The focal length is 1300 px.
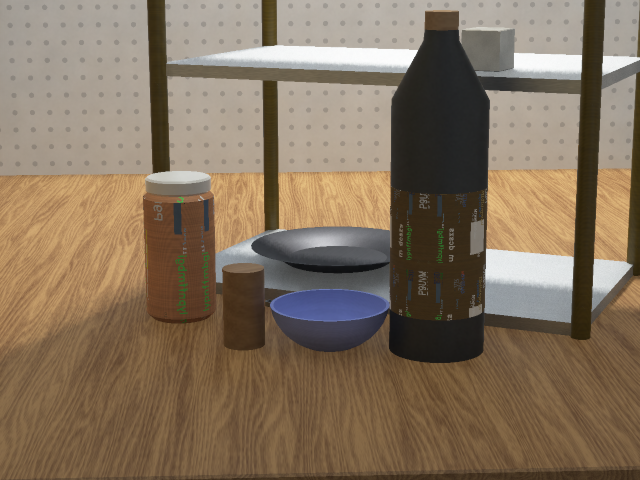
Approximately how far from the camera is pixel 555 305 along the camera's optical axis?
1.314 metres

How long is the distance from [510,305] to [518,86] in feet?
0.748

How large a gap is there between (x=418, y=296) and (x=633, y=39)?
111.9 centimetres

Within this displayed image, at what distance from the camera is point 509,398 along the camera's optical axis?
1085 mm

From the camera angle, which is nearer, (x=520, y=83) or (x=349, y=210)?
(x=520, y=83)

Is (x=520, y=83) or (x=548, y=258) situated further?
(x=548, y=258)

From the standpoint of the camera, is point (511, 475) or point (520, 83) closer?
point (511, 475)

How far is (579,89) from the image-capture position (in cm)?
120.4

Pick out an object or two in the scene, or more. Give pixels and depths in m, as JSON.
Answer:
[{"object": "block", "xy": [489, 48], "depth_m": 1.278}, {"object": "plate", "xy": [328, 248], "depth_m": 1.543}]

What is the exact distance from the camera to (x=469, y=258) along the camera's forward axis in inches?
45.78

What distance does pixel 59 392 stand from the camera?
43.44 inches

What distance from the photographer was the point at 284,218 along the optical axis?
5.886 feet

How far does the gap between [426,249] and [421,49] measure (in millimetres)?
176

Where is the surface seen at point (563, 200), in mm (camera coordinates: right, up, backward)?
(357, 58, -1912)

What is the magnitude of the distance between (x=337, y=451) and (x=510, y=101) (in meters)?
1.269

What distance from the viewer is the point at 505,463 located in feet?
3.117

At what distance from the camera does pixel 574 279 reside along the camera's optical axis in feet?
4.055

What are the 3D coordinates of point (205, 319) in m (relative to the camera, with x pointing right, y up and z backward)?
(-0.115, -0.080, -1.315)
